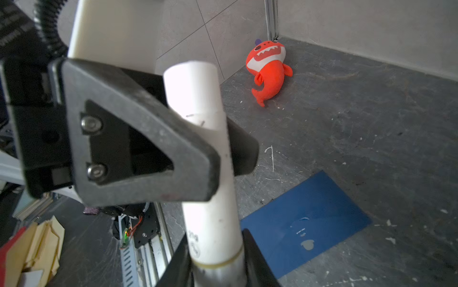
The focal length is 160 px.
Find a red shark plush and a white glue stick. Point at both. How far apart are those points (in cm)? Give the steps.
Red shark plush: at (266, 66), depth ≈ 49.3 cm
White glue stick: at (193, 93), depth ≈ 5.8 cm
Difference across the image ≈ 25.8 cm
Depth difference = 49.3 - 5.8 = 43.5 cm
Distance = √(difference across the image² + depth difference²) = √(25.8² + 43.5²) = 50.6 cm
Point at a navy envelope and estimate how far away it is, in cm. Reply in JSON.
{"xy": [312, 216], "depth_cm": 30.7}
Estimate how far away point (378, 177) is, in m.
0.304
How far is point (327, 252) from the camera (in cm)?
27.4
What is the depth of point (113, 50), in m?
0.094
